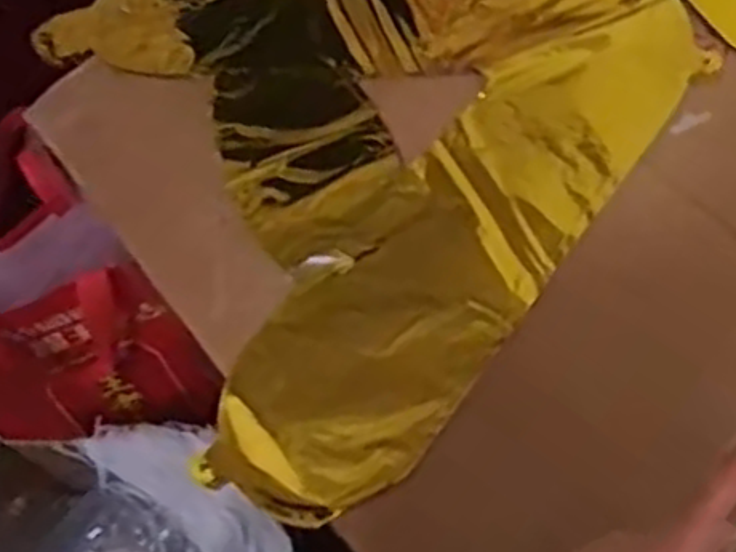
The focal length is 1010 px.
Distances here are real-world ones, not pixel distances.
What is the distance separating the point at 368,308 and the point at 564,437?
0.126 metres

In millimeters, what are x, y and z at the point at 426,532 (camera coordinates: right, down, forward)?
(29, 121, 492)

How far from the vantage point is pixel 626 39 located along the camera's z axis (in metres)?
0.599

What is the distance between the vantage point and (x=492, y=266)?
535mm

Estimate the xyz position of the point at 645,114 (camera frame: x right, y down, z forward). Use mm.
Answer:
(159, -93, 564)

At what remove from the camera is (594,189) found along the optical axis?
0.551 meters

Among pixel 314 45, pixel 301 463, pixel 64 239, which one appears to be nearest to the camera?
pixel 301 463

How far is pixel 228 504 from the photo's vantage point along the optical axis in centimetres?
100.2

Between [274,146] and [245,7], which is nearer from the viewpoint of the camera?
[274,146]

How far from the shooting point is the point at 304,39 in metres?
0.643

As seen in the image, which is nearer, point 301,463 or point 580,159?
point 301,463

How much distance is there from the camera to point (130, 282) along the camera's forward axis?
1115 mm

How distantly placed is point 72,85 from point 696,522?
49.3 centimetres

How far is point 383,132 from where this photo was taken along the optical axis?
23.32 inches

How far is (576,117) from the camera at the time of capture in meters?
0.570

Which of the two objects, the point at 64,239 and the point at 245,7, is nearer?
the point at 245,7

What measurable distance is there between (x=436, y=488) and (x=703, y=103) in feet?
0.873

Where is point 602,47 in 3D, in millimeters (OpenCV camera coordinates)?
(143, -140, 601)

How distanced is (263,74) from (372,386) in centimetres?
22.2

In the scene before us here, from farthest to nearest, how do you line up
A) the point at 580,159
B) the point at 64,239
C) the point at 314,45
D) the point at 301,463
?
the point at 64,239, the point at 314,45, the point at 580,159, the point at 301,463

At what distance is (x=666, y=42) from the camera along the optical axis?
23.11 inches

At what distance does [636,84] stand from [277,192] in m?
0.219

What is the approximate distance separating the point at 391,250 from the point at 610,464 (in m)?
0.165
